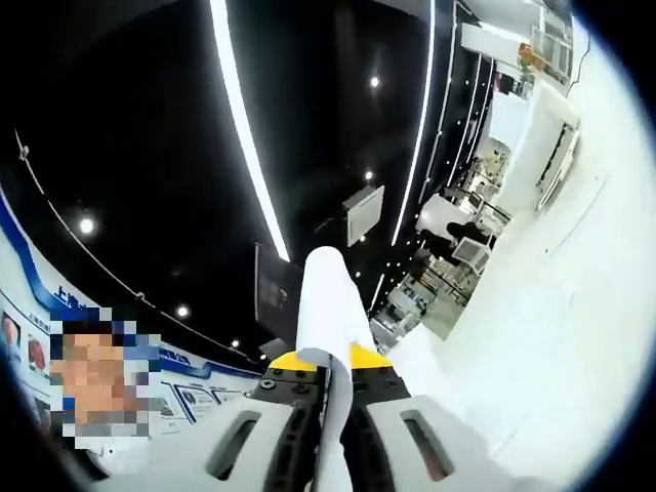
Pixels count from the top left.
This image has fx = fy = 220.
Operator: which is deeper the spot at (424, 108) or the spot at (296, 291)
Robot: spot at (424, 108)
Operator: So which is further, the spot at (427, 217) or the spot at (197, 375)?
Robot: spot at (427, 217)
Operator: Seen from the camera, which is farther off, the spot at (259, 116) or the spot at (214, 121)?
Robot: spot at (259, 116)
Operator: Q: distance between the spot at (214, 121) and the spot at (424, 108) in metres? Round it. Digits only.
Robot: 3.6
